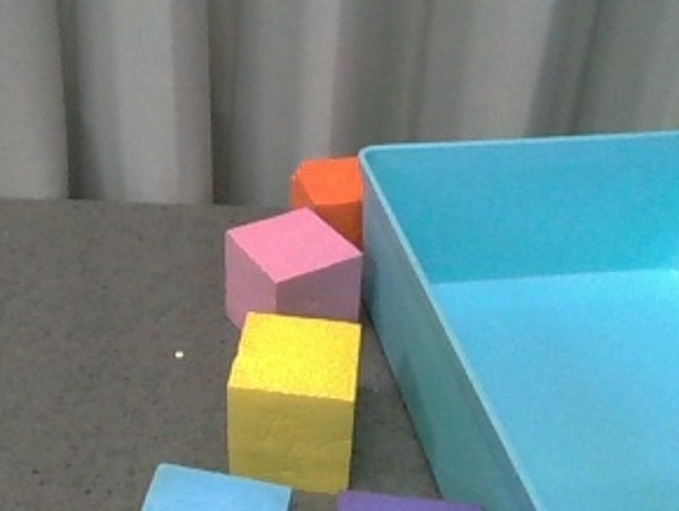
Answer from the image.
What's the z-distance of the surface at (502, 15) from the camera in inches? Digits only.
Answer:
25.8
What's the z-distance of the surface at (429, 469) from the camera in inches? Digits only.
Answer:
19.0
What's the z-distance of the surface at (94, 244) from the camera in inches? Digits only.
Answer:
24.9
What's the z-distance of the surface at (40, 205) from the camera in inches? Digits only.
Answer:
26.5
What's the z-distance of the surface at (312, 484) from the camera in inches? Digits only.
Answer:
18.1
